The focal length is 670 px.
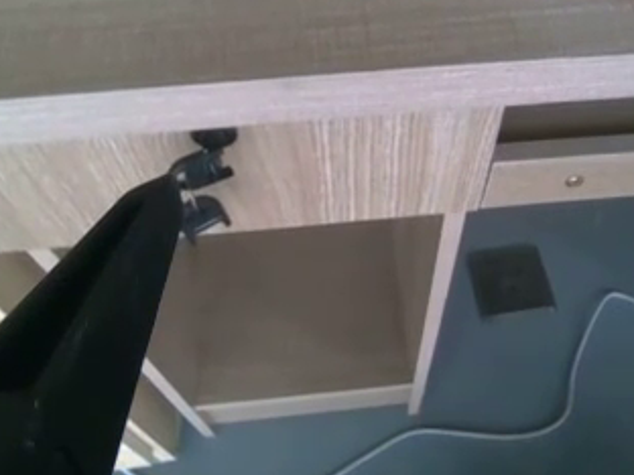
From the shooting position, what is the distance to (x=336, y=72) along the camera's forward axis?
27.5 centimetres

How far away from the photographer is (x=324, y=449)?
92.6 centimetres

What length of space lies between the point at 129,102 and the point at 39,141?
0.05m

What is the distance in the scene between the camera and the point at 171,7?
29.2 centimetres

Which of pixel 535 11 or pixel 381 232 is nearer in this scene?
pixel 535 11

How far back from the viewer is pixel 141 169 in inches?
14.15

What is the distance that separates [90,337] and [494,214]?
1.05 m

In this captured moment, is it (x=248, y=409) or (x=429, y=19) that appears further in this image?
(x=248, y=409)

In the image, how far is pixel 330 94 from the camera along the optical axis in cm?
28.8

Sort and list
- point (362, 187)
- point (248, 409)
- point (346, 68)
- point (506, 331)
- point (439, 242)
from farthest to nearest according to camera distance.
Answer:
point (506, 331)
point (248, 409)
point (439, 242)
point (362, 187)
point (346, 68)

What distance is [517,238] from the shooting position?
1071 millimetres

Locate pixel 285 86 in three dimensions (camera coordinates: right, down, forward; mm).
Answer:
(-13, -63, 280)

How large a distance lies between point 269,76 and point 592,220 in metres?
0.95

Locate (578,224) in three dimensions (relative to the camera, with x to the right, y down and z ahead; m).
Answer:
(0.438, -0.020, 1.083)

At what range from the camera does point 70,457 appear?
9.1 centimetres

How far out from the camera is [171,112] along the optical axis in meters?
0.29

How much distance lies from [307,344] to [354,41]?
2.030 ft

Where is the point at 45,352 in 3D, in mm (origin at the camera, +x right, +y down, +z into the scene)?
(-36, 15, 93)

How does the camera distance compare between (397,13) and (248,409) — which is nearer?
(397,13)

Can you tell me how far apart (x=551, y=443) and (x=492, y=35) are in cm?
77.8

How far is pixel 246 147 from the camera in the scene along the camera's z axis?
13.52 inches

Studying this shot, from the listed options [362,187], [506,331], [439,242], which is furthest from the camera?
[506,331]

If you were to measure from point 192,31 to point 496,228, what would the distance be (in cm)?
87.5
